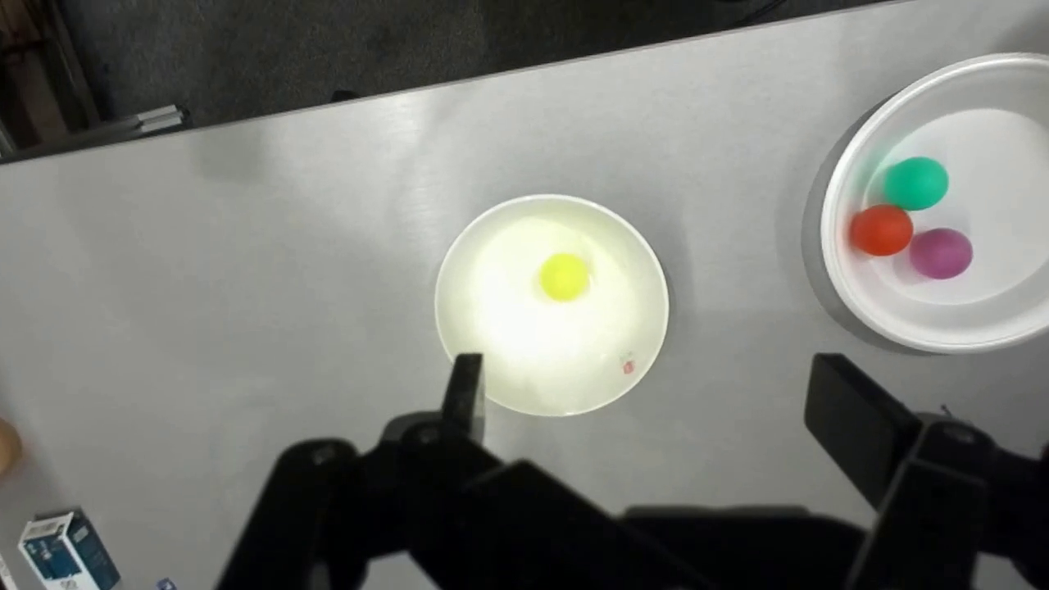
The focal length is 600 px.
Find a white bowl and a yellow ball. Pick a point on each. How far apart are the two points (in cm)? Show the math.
White bowl: at (524, 385), depth: about 50.0 cm
Yellow ball: at (565, 277), depth: about 48.4 cm
Difference across the image: about 9.5 cm
Depth difference = 50.0 - 48.4 = 1.6 cm
Total distance = sqrt(difference across the image^2 + depth difference^2) = sqrt(9.5^2 + 1.6^2) = 9.6 cm
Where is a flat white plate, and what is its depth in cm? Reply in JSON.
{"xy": [1004, 188], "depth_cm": 46.3}
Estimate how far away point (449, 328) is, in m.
0.482
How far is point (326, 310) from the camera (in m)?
0.555
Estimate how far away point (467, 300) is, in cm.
49.8
